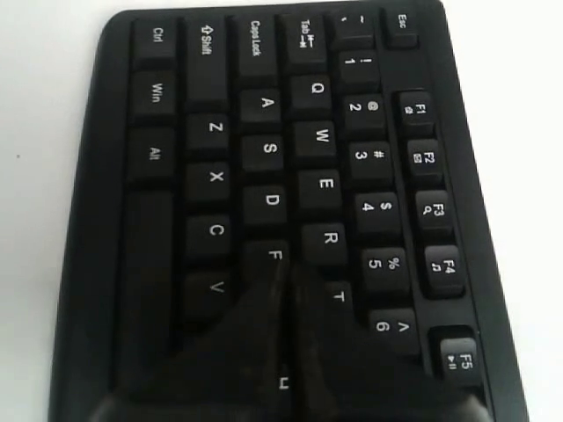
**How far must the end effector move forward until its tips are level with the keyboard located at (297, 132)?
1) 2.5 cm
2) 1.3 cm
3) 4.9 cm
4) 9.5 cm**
3)

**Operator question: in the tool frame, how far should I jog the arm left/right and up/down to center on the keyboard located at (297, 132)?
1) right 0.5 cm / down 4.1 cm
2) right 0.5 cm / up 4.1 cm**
2)

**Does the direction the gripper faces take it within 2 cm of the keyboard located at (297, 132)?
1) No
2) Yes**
1)

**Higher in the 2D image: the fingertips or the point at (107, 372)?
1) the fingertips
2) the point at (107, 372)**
1)

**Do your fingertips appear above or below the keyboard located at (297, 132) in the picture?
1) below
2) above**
1)

